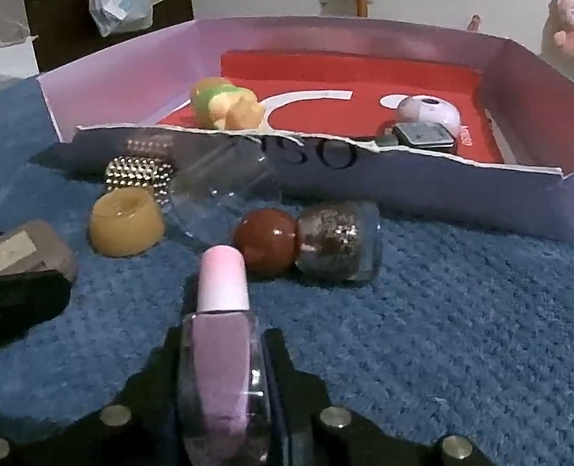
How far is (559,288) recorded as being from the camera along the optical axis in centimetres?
14.9

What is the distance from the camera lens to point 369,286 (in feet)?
0.510

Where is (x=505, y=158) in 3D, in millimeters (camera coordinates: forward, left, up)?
(244, -151, 50)

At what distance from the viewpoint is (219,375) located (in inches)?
3.46

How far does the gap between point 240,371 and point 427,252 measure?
11.3cm

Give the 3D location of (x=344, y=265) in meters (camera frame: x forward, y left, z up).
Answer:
(0.145, -0.021, -0.012)

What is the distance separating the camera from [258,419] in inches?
3.43

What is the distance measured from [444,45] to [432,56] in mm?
16

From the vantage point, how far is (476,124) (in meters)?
0.289

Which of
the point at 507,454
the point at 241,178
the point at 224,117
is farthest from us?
the point at 224,117

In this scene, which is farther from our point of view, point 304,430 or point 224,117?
point 224,117

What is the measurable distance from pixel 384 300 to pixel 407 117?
15.0cm

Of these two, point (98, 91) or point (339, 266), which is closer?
point (339, 266)

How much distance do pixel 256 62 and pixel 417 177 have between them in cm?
26.6

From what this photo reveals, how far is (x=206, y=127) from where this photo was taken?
0.257 meters

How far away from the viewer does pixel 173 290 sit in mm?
154

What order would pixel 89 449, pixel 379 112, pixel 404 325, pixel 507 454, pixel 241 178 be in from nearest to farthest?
pixel 89 449 < pixel 507 454 < pixel 404 325 < pixel 241 178 < pixel 379 112

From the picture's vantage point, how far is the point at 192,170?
0.555ft

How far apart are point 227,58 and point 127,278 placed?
0.299m

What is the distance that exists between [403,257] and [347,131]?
0.139 m

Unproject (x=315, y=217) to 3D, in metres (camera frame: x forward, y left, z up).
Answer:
(0.152, -0.011, 0.006)

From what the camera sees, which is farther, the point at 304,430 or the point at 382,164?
the point at 382,164

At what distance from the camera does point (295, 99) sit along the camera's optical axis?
0.335 meters
